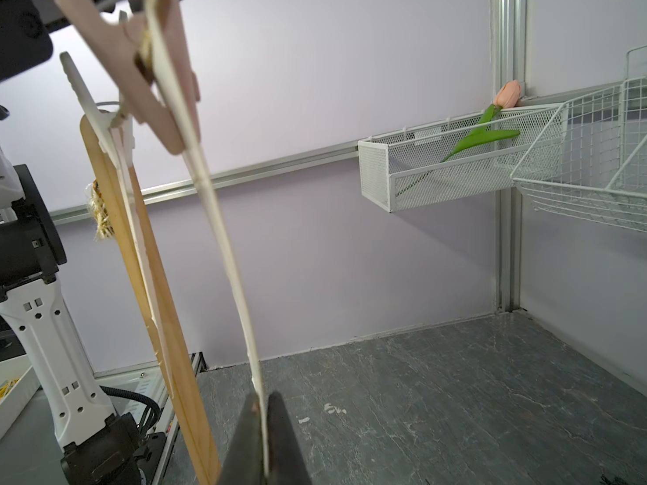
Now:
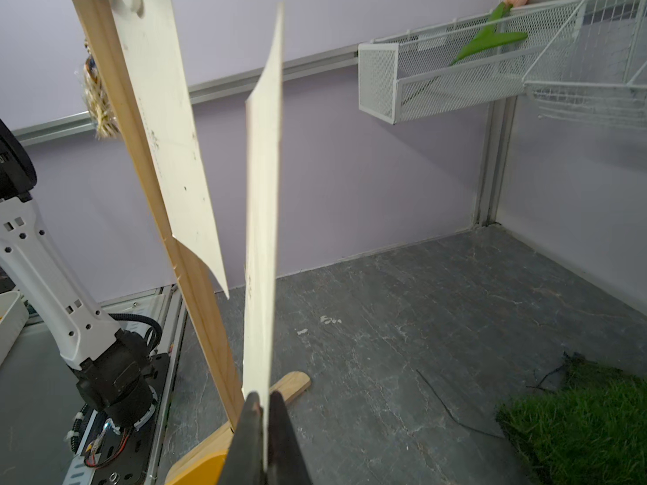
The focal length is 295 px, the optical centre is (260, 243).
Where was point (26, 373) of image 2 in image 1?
[29, 442]
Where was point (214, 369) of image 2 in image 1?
[196, 459]
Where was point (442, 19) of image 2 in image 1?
[437, 118]
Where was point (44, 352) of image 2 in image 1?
[50, 420]
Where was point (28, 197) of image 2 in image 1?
[52, 279]
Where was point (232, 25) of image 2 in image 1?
[245, 127]
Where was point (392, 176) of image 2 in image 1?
[400, 257]
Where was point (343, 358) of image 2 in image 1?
[344, 457]
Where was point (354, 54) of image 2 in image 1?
[355, 148]
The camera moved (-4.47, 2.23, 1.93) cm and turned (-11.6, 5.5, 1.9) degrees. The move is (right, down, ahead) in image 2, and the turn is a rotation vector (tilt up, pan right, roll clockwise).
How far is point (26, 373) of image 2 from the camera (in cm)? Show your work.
Same point in image 1: (29, 442)
Lens distortion: small, but non-square pixels can throw off triangulation
Depth by eye ~ 58.9 cm
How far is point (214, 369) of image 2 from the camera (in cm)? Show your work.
Same point in image 1: (196, 459)
Lens distortion: small, but non-square pixels can throw off triangulation
Depth by eye ~ 32.6 cm
